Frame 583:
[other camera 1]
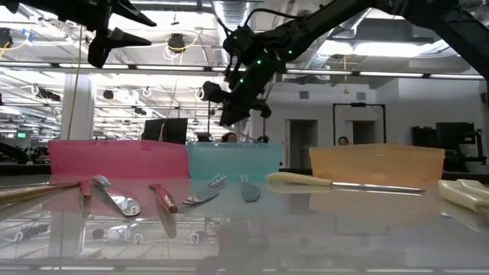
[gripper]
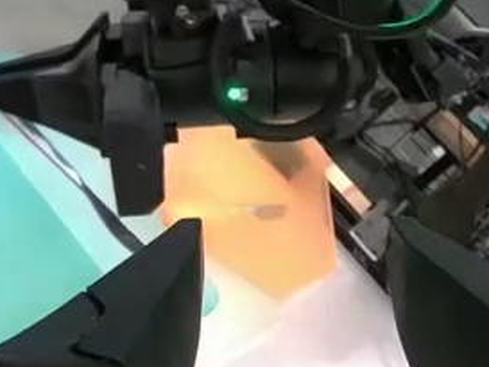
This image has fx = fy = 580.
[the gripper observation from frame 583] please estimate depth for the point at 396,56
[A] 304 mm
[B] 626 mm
A
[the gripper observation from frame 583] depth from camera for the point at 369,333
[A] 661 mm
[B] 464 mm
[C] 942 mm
A
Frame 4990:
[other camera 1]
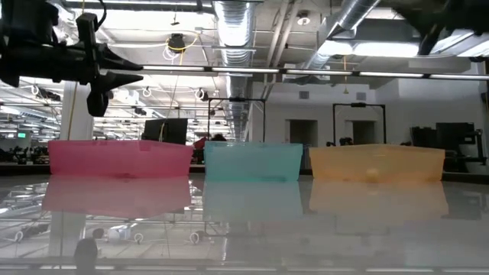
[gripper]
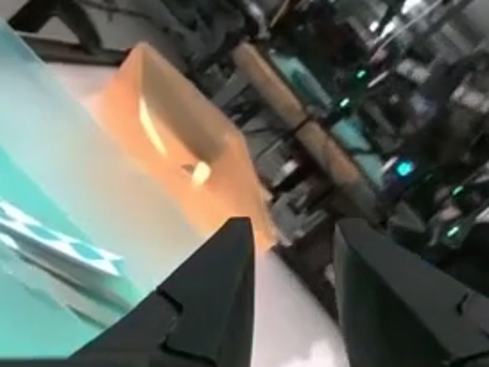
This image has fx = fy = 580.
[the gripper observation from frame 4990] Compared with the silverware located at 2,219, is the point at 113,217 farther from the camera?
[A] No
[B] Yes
B
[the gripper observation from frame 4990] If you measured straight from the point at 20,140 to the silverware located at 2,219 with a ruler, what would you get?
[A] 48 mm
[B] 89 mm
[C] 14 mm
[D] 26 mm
B
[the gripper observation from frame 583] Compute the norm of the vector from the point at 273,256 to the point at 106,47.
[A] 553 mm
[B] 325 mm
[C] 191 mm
B
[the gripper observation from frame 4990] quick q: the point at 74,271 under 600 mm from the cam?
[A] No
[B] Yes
B
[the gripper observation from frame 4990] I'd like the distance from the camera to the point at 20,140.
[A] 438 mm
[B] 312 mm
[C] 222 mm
A
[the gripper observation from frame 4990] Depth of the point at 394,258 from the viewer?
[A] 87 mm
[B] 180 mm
A
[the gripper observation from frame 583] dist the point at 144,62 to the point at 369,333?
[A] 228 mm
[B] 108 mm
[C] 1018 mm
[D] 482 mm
D
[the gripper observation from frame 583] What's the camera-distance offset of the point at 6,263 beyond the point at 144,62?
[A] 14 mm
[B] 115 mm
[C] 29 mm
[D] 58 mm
B
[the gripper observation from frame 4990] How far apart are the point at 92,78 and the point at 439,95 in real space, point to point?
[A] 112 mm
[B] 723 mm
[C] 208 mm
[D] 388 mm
D
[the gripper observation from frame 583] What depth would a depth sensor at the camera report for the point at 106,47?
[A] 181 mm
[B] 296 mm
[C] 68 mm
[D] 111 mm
B
